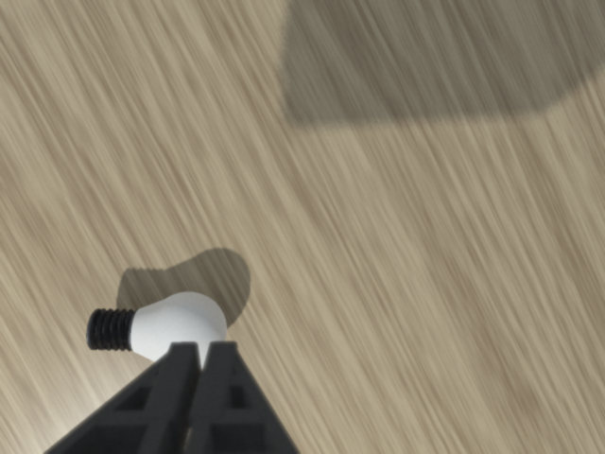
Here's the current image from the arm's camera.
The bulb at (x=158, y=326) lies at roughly 16 cm from the camera.
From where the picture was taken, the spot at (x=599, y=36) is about 20 cm away.
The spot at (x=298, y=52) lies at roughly 19 cm from the camera.
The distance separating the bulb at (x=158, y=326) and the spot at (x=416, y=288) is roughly 11 cm.
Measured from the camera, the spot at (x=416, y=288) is 20 cm away.
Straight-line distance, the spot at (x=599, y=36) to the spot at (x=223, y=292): 21 cm.
